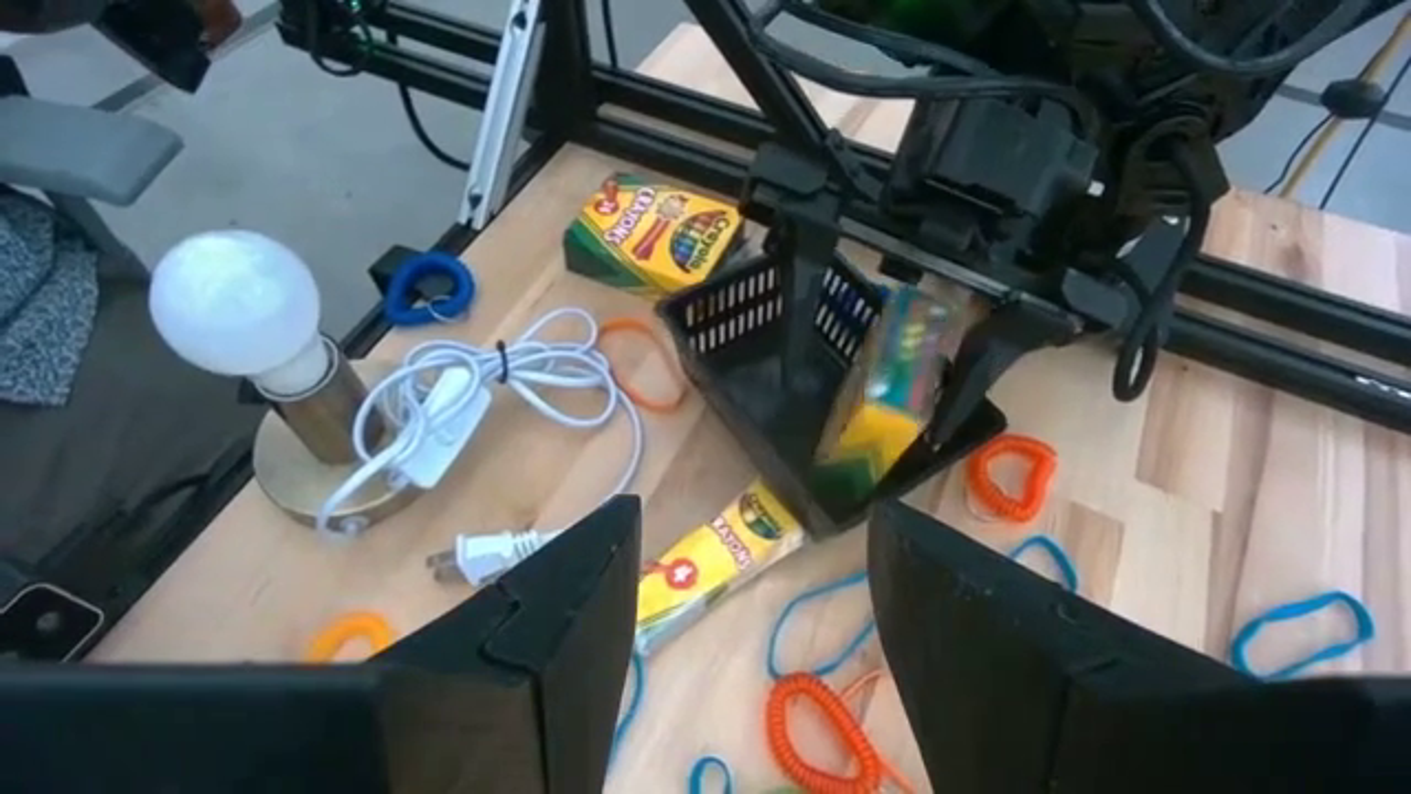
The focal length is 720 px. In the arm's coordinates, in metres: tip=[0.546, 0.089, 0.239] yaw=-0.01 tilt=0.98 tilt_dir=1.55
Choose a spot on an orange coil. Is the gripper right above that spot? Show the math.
Orange coil: pixel (816, 717)
Where the gripper would land: (713, 770)
Offset right in the image ~ 0.046 m
Offset up in the image ~ 0.021 m
Image right, in the arm's axes = (cos(yaw), sin(yaw)) = (cos(-0.01), sin(-0.01)) = (1.000, -0.010)
Image up, in the arm's axes = (-sin(yaw), cos(yaw)) = (0.010, 1.000)
Move = offset right * image right + offset up * image up = 0.046 * (1.000, -0.010) + 0.021 * (0.010, 1.000) = (0.046, 0.021) m
New position = tip + move = (0.546, 0.089) + (0.046, 0.021) = (0.592, 0.110) m
Distance to move = sqrt(0.046**2 + 0.021**2) = 0.051 m
Lined up (within 0.02 m)? 0.051 >= 0.02, so no
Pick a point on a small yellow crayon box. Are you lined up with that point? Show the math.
Small yellow crayon box: pixel (717, 550)
Where the gripper would land: (713, 770)
Offset right in the image ~ 0.001 m
Offset up in the image ~ 0.091 m
Image right, in the arm's axes = (cos(yaw), sin(yaw)) = (cos(-0.01), sin(-0.01)) = (1.000, -0.010)
Image up, in the arm's axes = (-sin(yaw), cos(yaw)) = (0.010, 1.000)
Move = offset right * image right + offset up * image up = 0.001 * (1.000, -0.010) + 0.091 * (0.010, 1.000) = (0.002, 0.091) m
New position = tip + move = (0.546, 0.089) + (0.002, 0.091) = (0.548, 0.180) m
Distance to move = sqrt(0.002**2 + 0.091**2) = 0.091 m
Lined up (within 0.02 m)? 0.091 >= 0.02, so no
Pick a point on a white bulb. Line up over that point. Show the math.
White bulb: pixel (232, 298)
Where the gripper would land: (713, 770)
Offset right in the image ~ -0.187 m
Offset up in the image ~ 0.138 m
Image right, in the arm's axes = (cos(yaw), sin(yaw)) = (cos(-0.01), sin(-0.01)) = (1.000, -0.010)
Image up, in the arm's axes = (-sin(yaw), cos(yaw)) = (0.010, 1.000)
Move = offset right * image right + offset up * image up = -0.187 * (1.000, -0.010) + 0.138 * (0.010, 1.000) = (-0.186, 0.140) m
New position = tip + move = (0.546, 0.089) + (-0.186, 0.140) = (0.360, 0.229) m
Distance to move = sqrt((-0.186)**2 + 0.140**2) = 0.233 m
Lined up before moving (within 0.02 m)? 0.233 >= 0.02, so no
